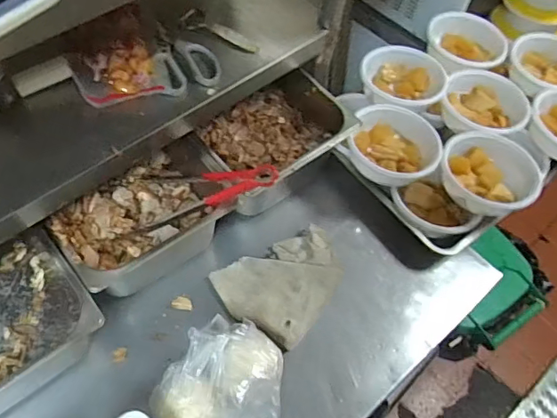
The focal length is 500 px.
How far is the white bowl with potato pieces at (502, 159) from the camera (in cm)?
92.3
